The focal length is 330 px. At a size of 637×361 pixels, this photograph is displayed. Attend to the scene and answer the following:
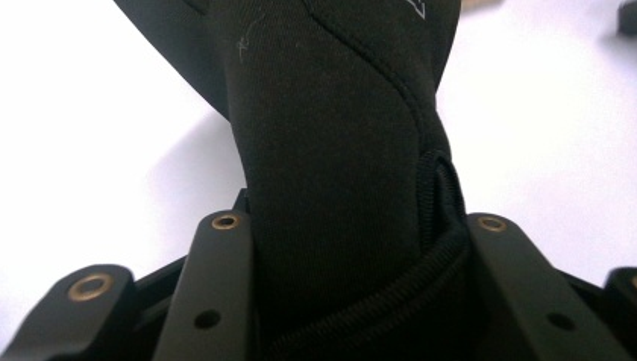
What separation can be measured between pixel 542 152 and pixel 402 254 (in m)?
0.135

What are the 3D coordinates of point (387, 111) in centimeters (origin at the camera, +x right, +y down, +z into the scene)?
(1.5, -1.5, 7.3)

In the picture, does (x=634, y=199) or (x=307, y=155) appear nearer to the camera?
(x=307, y=155)

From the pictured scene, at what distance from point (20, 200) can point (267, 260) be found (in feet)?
0.474

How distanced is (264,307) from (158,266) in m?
0.088

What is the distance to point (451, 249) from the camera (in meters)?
0.072

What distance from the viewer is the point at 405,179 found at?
73 millimetres

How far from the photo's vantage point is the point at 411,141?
0.075 meters

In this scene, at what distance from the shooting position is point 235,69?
0.078m

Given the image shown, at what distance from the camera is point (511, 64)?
0.181 m

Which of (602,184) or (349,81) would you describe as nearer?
(349,81)

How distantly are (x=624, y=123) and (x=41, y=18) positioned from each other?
32.1cm

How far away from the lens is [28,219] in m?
0.144

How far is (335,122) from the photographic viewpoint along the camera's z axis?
0.231 ft

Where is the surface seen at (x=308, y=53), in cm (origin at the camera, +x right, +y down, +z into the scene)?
(-0.2, -2.8, 7.2)

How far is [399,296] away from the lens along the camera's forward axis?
0.220 ft

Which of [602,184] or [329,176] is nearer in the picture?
[329,176]

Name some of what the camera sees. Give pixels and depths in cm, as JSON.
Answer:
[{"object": "cuff", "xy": [354, 226], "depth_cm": 7.0}]
